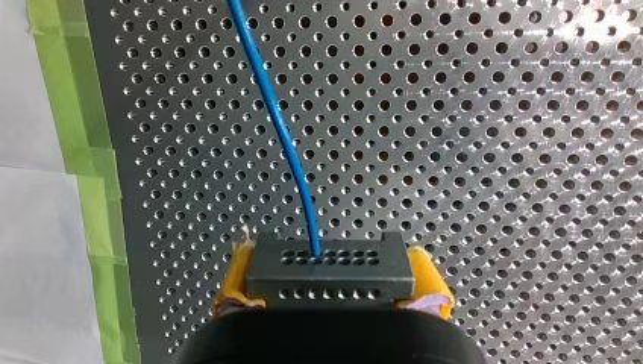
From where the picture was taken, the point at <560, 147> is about 14 inches away.
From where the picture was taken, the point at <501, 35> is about 13 inches away.
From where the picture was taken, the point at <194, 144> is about 15 inches away.
